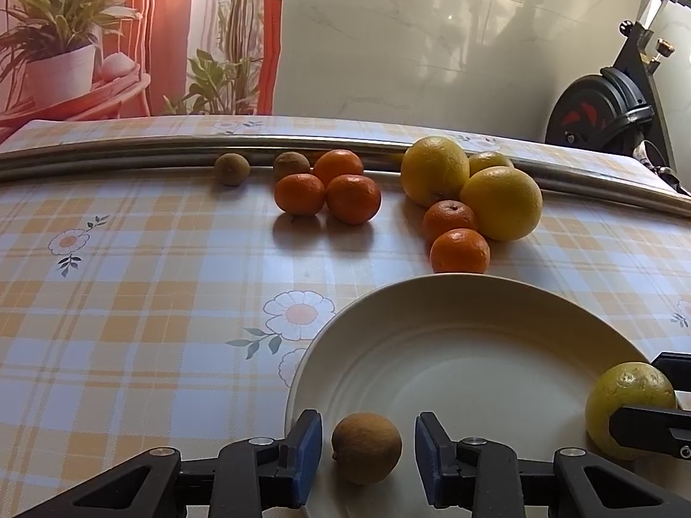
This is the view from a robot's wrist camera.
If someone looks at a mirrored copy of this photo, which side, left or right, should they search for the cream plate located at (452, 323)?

left

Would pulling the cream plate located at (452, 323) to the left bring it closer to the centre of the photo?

yes

